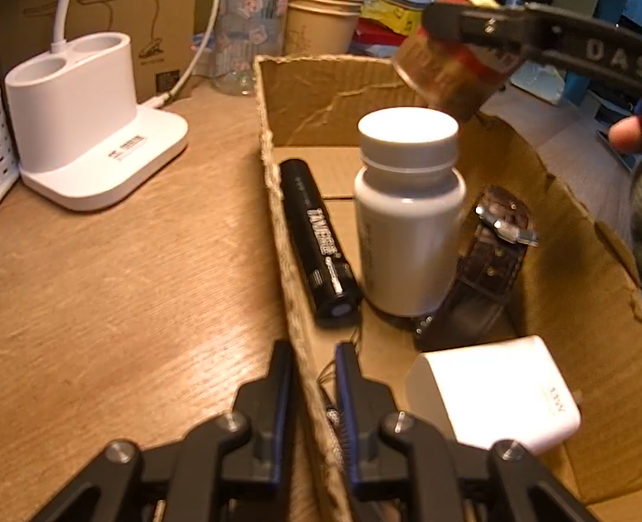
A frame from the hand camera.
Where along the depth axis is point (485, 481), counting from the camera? around 63mm
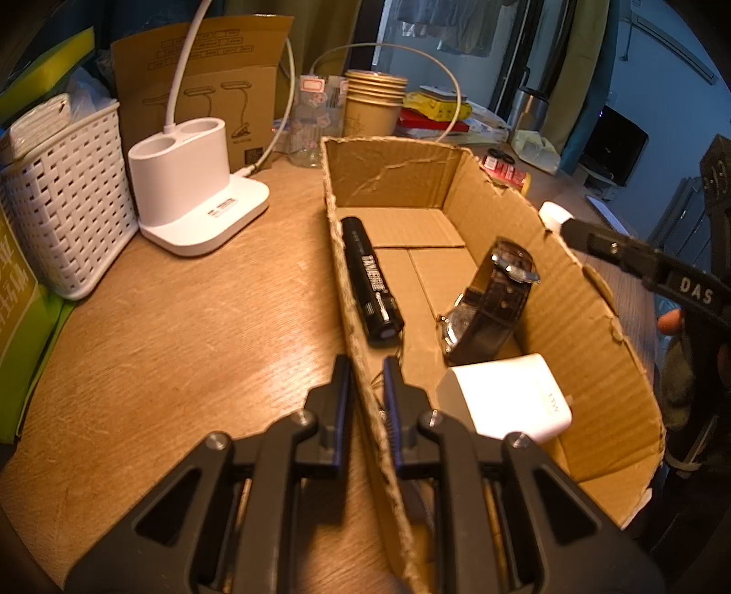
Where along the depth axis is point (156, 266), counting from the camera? around 163mm
